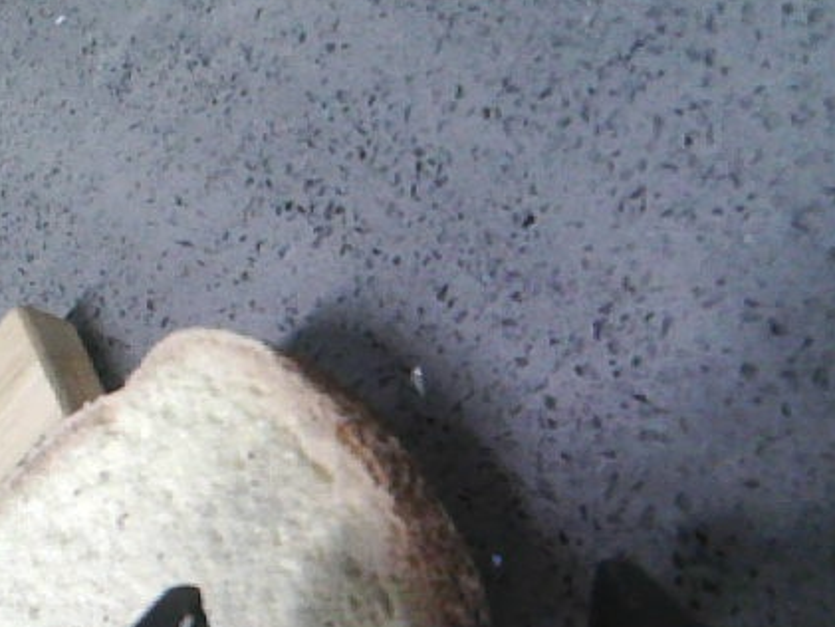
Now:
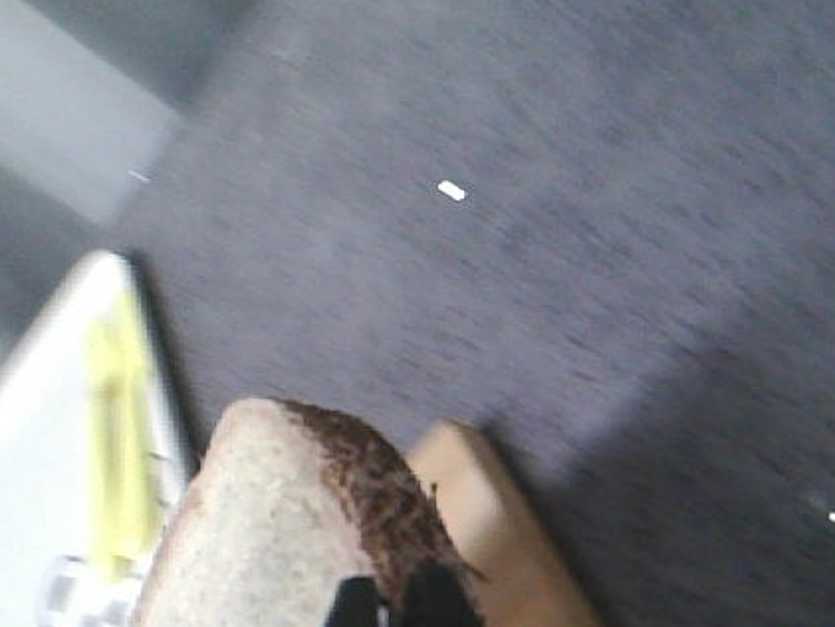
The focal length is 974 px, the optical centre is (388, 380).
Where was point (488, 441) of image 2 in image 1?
[74, 329]
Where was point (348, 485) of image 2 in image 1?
moved
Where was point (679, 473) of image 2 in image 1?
hidden
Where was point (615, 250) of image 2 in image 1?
[225, 87]
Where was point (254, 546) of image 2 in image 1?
moved
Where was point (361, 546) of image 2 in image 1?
moved
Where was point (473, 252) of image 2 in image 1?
[76, 97]
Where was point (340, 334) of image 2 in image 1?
out of view
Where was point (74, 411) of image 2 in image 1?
out of view
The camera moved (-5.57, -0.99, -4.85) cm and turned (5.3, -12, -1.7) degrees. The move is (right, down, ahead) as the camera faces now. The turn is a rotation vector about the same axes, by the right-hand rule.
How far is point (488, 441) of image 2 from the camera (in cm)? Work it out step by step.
Match in image 1: (74, 329)
Lens distortion: small
Corrected for the turn = (74, 329) rotated by (-5.3, 12, 1.7) degrees = (288, 414)
Disparity in x = 288 − 488 = -200 px
Pixels from centre = 288 − 388 = -100 px
Depth = (focal length × move right − pixels from centre × move ahead) ÷ disparity = (974 × (-5.57) − (-100) × (-4.85)) ÷ (-200) = (-5425.18 − 485) ÷ (-200) = -5910.18 ÷ (-200) = 29.6 cm
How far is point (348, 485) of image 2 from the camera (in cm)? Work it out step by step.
Match in image 1: it moved, so can't triangulate
Estimated depth ≈ 14.2 cm
